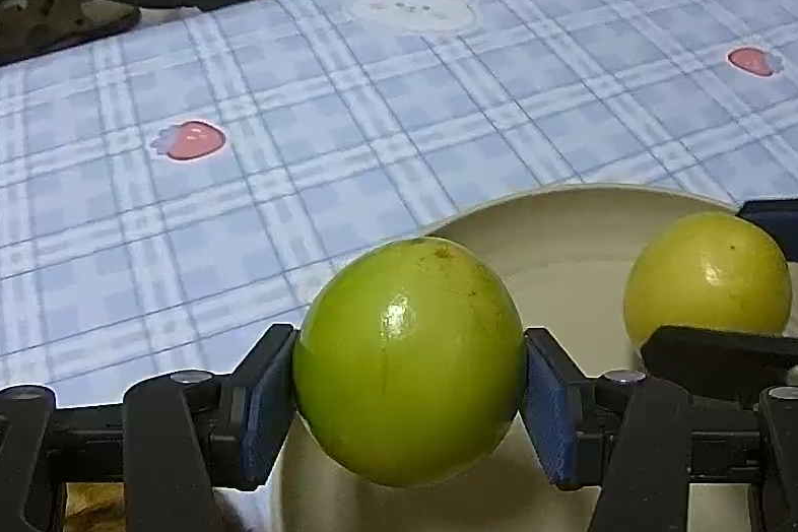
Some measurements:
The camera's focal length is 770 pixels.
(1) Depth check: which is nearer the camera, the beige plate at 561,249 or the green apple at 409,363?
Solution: the green apple
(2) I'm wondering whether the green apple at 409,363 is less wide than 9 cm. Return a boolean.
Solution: true
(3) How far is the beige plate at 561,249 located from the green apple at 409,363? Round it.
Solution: 13 cm
